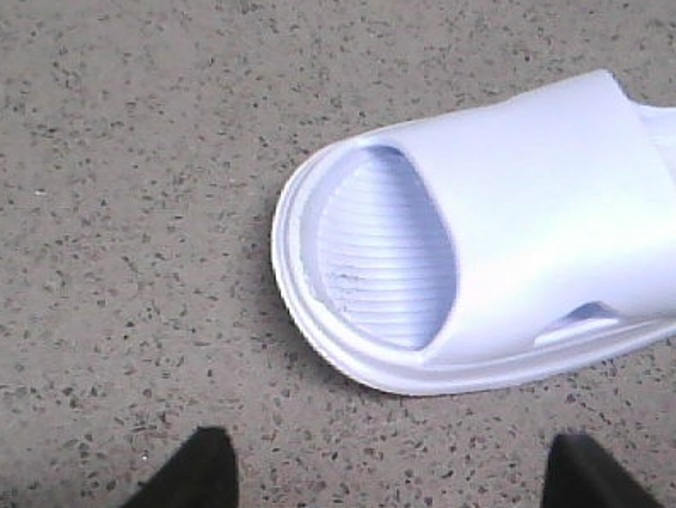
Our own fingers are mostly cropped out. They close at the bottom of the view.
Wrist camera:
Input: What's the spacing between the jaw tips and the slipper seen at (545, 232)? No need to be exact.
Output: My estimate: 14 centimetres.
